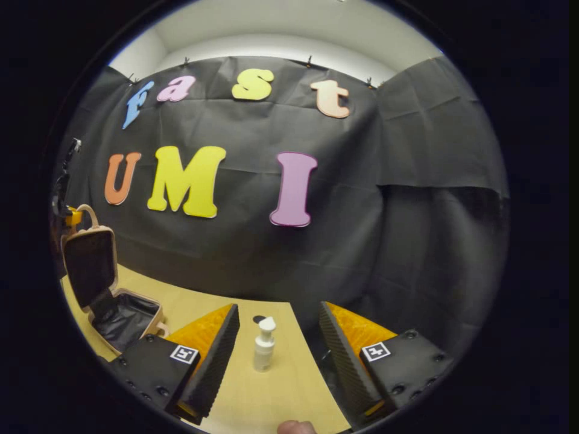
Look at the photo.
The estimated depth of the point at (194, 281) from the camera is 78 centimetres.
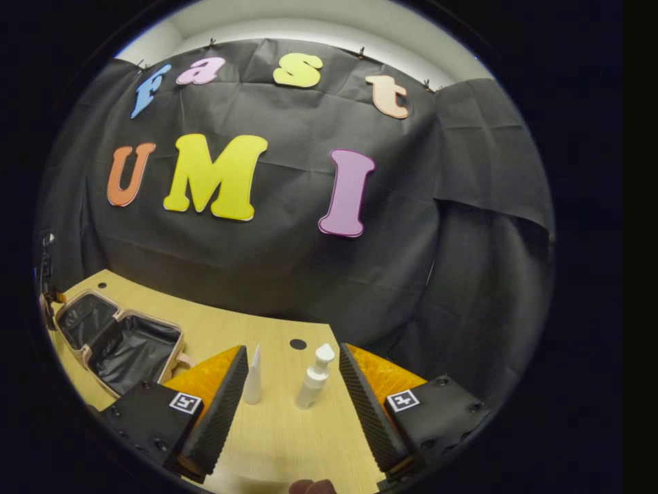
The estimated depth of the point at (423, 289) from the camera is 95 centimetres.
